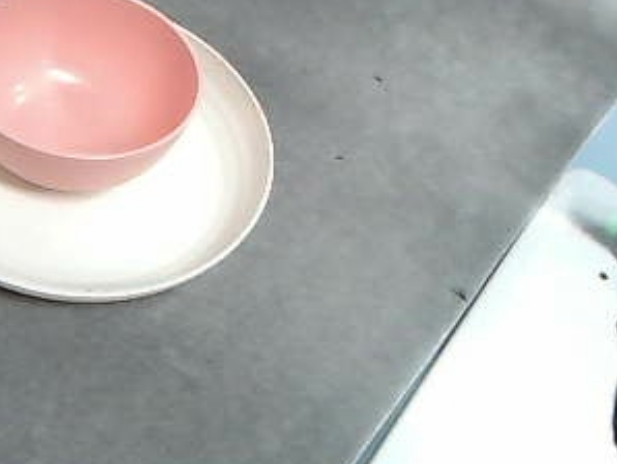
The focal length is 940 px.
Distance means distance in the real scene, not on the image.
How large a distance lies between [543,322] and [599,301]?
0.144 ft

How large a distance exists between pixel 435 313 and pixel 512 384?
5.2 cm

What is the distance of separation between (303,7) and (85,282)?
27.1cm

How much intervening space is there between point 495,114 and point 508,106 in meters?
0.016

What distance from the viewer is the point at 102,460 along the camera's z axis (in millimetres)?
399

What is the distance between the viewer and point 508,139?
0.606 meters

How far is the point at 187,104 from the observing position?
0.473 meters

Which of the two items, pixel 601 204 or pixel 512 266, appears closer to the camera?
pixel 512 266

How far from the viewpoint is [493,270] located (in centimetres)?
53.6

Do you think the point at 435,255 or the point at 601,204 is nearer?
the point at 435,255

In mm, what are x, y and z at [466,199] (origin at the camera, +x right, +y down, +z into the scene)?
(94, -19, 562)

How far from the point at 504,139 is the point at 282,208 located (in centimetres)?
17.4

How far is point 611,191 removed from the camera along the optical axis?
603mm

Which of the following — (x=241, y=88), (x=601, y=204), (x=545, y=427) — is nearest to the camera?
(x=545, y=427)

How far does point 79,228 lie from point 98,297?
0.046 meters

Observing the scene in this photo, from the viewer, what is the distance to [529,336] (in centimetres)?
51.3

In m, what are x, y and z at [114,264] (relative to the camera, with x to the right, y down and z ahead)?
(-0.093, 0.015, 0.449)

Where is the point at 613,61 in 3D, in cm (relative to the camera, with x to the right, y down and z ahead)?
(22.5, -12.6, 69.7)

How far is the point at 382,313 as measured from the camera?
1.616 feet

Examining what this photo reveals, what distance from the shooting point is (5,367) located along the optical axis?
40.7 cm

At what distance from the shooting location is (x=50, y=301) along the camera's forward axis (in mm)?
433

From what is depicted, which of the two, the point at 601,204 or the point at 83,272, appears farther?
the point at 601,204

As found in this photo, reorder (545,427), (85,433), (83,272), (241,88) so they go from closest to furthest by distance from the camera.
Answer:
(85,433), (83,272), (545,427), (241,88)
